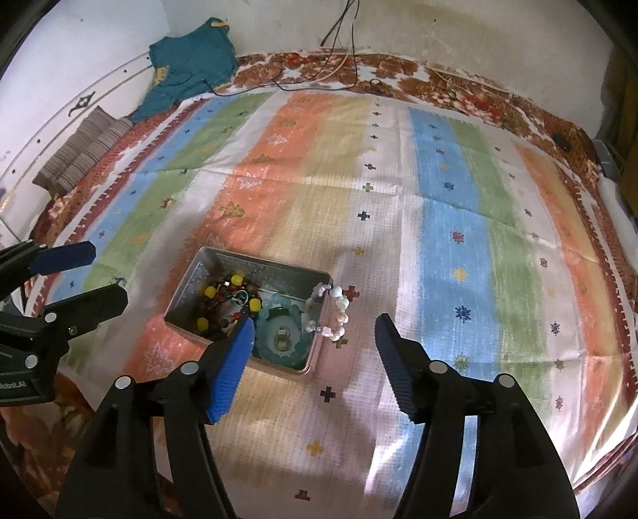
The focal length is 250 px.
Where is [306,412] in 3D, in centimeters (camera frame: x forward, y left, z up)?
(19.7, 1.0, -14.0)

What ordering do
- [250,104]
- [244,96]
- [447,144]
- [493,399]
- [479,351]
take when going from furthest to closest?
1. [244,96]
2. [250,104]
3. [447,144]
4. [479,351]
5. [493,399]

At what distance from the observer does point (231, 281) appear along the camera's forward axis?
26.7 centimetres

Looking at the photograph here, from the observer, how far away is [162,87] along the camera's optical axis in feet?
1.990

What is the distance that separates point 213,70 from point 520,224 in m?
1.058

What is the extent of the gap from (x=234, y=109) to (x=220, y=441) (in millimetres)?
694

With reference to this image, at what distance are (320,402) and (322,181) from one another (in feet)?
0.999

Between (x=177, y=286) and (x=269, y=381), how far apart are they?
0.163 m

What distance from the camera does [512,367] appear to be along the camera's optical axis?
0.208 meters

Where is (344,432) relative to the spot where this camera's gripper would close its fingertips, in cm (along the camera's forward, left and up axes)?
(5.3, -2.3, -11.9)

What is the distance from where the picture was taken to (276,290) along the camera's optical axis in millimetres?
261

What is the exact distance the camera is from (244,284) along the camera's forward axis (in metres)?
0.265

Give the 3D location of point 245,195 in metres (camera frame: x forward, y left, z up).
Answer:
(0.361, 0.114, 0.102)

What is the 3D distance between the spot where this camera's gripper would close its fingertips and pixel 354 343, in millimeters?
123

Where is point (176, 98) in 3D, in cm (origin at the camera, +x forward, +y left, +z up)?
(62.5, 50.5, 58.2)

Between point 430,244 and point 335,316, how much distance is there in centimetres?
18.3

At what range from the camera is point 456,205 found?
34.1cm

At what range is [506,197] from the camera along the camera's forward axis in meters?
0.359

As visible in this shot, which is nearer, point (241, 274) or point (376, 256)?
point (241, 274)

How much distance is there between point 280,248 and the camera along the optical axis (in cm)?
30.9

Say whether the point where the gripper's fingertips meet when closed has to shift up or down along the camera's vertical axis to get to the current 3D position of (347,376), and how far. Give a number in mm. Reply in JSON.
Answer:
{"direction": "down", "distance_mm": 74}

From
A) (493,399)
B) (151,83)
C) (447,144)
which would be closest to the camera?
(493,399)

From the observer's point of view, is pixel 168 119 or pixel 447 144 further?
pixel 168 119

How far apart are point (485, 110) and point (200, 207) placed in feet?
2.834

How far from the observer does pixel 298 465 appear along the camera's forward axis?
6.37 inches

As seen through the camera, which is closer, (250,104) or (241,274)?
(241,274)

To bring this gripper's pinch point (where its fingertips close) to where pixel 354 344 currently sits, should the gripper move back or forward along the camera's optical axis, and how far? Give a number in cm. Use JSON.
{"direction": "forward", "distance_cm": 10.8}
